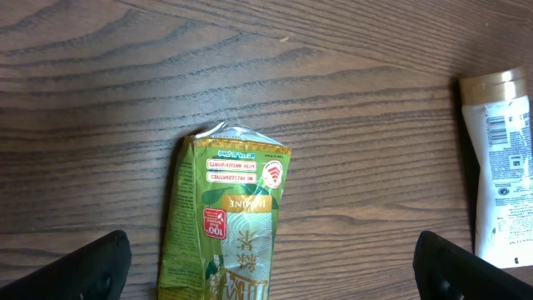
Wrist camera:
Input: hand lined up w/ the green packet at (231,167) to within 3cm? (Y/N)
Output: Y
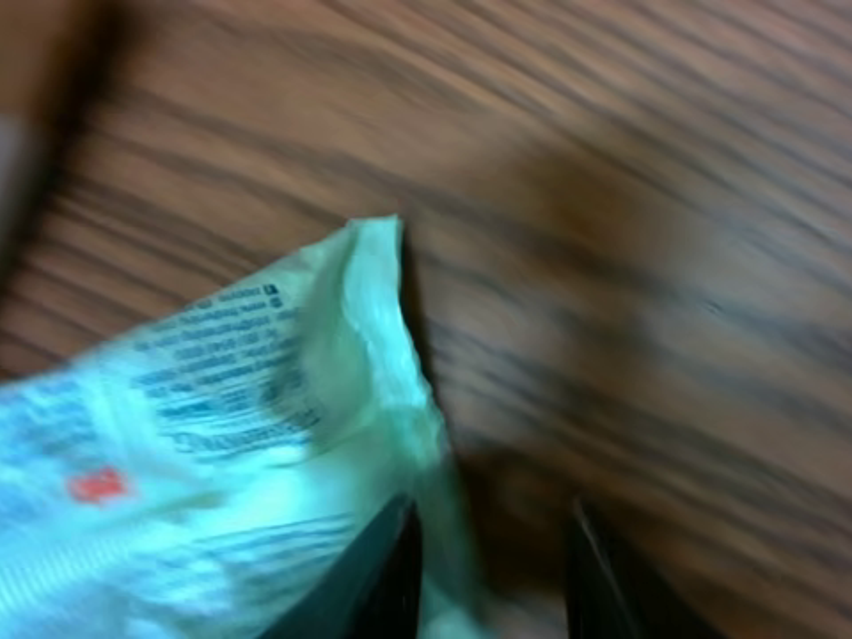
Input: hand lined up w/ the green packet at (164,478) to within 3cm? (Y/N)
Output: N
